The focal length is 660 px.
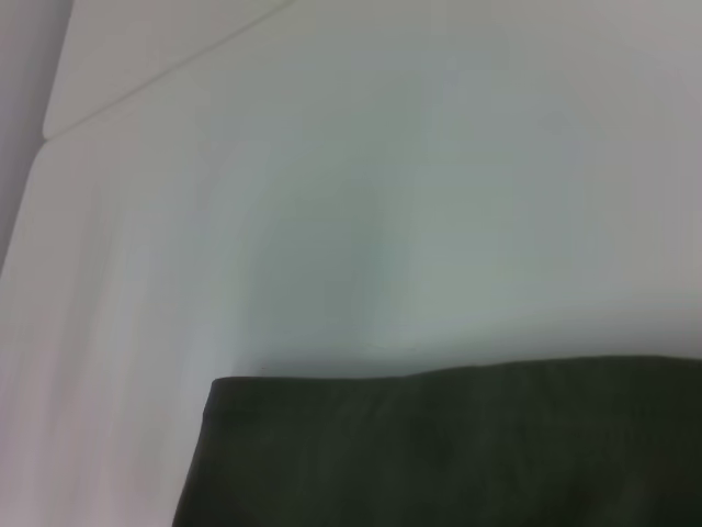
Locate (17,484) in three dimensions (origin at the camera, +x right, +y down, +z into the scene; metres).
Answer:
(-0.263, 0.169, 0.518)

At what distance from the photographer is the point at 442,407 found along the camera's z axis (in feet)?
0.79

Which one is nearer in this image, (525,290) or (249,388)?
(525,290)

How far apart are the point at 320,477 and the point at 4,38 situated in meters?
0.70

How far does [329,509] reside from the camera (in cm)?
26.0

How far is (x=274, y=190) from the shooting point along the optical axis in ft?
1.24

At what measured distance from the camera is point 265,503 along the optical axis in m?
0.28

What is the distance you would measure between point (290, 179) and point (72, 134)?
1.235 feet

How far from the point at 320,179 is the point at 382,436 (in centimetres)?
15.1

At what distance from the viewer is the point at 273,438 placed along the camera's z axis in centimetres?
29.0

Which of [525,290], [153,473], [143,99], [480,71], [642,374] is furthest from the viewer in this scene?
[143,99]

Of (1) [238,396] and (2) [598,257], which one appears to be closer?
(2) [598,257]

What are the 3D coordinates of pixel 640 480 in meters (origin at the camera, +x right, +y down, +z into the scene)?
(0.080, 0.060, 0.189)

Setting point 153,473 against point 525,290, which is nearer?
point 525,290

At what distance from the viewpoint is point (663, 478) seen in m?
0.19

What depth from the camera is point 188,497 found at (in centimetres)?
32.0

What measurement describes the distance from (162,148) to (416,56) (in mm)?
245

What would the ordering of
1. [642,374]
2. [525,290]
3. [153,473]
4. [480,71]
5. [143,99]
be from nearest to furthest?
1. [642,374]
2. [525,290]
3. [480,71]
4. [153,473]
5. [143,99]

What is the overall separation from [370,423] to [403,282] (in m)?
0.06

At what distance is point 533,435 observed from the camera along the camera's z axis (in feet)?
0.69

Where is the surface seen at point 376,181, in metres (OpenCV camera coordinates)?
(0.009, -0.040, 0.318)

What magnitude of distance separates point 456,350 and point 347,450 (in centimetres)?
5.8

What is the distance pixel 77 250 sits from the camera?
563 millimetres
